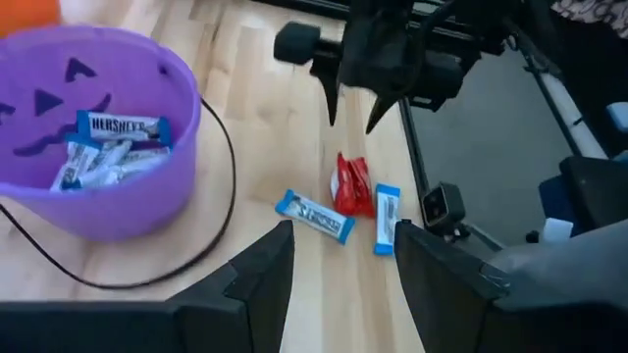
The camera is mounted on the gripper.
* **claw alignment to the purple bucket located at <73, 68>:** Left 24.6 centimetres, up 5.3 centimetres.
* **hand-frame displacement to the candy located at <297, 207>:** Left 3.3 centimetres, down 10.5 centimetres, forward 24.8 centimetres.
